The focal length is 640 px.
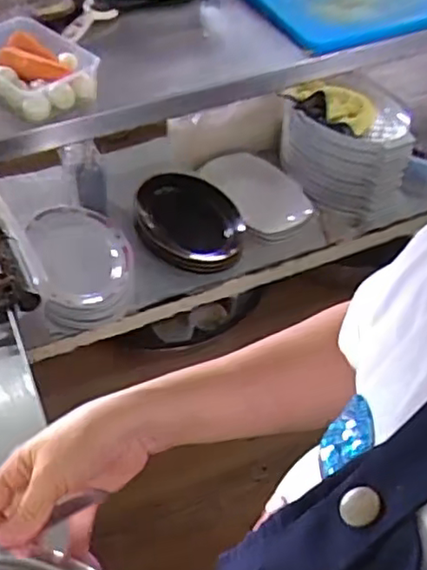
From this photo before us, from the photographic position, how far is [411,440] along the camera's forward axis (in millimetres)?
233

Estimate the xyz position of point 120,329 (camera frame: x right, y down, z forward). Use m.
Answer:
(-0.212, 0.103, 1.441)

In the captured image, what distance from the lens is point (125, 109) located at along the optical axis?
1.090 meters

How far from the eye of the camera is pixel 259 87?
121.8cm

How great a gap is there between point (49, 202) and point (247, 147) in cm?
56.8

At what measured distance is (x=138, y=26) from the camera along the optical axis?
4.235 feet

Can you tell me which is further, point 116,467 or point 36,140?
point 36,140

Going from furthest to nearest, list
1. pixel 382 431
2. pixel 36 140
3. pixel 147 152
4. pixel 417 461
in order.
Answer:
pixel 147 152 → pixel 36 140 → pixel 382 431 → pixel 417 461

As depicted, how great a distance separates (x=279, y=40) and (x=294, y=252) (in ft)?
1.716

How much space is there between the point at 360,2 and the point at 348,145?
0.310 m

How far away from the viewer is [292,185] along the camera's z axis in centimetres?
171.8

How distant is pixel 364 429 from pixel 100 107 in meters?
0.918

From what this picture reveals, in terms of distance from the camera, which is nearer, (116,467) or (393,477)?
(393,477)

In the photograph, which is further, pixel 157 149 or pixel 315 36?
pixel 157 149

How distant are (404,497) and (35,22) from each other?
1114 millimetres

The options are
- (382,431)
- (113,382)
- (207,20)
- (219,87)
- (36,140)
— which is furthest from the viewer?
(113,382)

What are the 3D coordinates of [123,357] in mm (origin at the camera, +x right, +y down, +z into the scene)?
(-232, 188, 1631)

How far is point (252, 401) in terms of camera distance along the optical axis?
1.362 ft

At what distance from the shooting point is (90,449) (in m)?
0.379

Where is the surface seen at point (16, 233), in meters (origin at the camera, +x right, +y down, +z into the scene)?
(-0.437, -0.111, 1.419)

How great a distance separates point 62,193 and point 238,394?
4.307 ft

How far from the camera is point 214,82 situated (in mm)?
1166

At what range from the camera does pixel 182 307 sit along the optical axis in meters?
1.512
